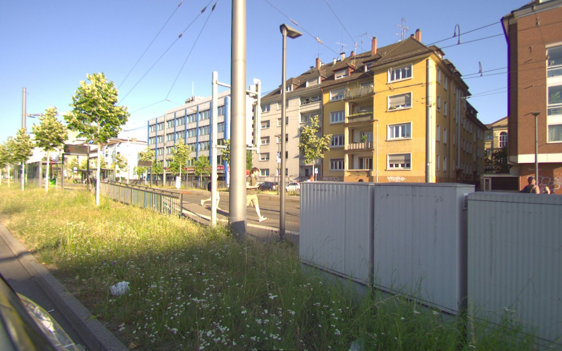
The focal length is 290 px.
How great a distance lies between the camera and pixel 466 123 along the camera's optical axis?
46.0 metres

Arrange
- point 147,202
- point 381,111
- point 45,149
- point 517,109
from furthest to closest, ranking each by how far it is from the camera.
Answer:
point 381,111 → point 517,109 → point 45,149 → point 147,202

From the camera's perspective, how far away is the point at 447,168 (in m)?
36.5

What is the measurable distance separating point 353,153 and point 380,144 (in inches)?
186

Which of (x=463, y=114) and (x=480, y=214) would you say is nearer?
(x=480, y=214)

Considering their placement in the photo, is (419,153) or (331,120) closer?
(419,153)

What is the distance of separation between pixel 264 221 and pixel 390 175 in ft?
89.8

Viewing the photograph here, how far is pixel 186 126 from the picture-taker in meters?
68.7

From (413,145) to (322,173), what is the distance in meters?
14.0

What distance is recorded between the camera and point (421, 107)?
31.5 meters

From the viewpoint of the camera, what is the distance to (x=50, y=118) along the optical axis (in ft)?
60.9

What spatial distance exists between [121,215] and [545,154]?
3241cm

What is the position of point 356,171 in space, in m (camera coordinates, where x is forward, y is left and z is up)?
(36.48, -10.04, 0.37)

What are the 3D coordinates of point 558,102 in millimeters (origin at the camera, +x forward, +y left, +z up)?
(28924, -27867, 6963)

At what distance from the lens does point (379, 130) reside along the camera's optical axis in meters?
34.5

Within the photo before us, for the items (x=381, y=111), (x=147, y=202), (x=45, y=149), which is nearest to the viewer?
(x=147, y=202)

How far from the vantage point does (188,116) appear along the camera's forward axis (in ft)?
225

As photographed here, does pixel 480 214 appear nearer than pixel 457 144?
Yes

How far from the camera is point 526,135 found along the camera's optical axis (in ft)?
85.3

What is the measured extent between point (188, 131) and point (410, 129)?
52082 mm

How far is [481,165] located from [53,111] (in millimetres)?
65061

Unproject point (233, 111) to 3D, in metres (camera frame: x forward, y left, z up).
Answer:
(6.16, 0.91, 1.30)

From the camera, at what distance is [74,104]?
11.4 metres
